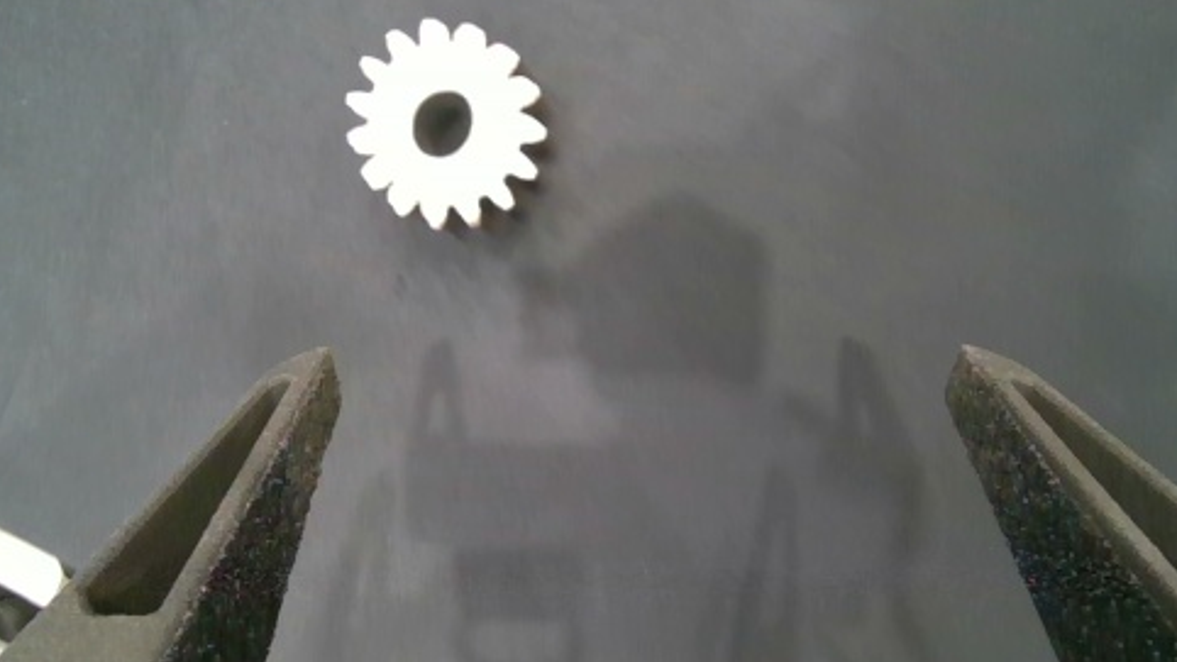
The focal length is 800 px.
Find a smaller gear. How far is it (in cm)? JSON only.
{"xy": [445, 125], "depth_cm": 17.6}
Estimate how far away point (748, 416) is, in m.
0.199
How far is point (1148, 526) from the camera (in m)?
0.091
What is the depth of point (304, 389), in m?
0.110
